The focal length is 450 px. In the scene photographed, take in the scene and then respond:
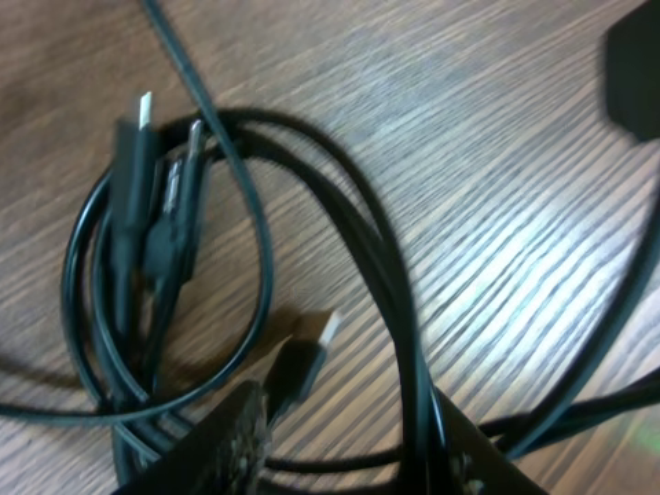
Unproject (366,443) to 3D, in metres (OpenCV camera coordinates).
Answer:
(0.012, 0.065, 0.146)

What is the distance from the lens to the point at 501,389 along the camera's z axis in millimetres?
169

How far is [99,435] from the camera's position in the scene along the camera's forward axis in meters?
0.116

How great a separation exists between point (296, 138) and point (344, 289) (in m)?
0.049

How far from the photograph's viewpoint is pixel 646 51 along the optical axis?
61mm

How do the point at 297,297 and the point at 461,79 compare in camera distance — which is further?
the point at 461,79

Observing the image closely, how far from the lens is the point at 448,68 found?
160 mm

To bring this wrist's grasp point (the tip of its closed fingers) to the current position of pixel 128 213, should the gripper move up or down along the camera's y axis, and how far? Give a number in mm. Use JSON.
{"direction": "up", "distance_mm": 42}

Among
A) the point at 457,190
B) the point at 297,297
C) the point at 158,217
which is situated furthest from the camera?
the point at 457,190

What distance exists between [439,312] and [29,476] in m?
0.126

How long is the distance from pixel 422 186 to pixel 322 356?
0.228 feet

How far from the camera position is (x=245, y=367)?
0.429 ft

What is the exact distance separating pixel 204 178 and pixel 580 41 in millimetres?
173

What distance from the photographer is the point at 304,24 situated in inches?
5.44

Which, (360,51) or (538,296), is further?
(538,296)

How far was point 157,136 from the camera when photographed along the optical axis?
105 mm

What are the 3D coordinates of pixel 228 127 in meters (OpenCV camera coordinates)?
(-0.028, -0.034, 0.126)

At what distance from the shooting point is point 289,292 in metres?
0.136

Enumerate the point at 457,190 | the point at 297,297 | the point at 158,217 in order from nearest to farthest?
the point at 158,217 < the point at 297,297 < the point at 457,190

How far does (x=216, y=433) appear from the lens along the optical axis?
2.74 inches

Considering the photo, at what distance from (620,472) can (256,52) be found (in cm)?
23.4

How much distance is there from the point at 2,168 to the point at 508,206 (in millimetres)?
160

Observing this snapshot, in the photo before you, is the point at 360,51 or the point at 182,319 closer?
the point at 182,319

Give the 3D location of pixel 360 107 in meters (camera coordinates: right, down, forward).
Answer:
(0.010, -0.046, 0.146)

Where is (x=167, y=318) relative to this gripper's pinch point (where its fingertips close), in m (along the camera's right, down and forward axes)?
(-0.045, -0.015, 0.023)

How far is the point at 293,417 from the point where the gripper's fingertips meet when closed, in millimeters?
47

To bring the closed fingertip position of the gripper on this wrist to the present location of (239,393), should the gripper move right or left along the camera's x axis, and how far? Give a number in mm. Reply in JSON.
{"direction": "left", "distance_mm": 19}
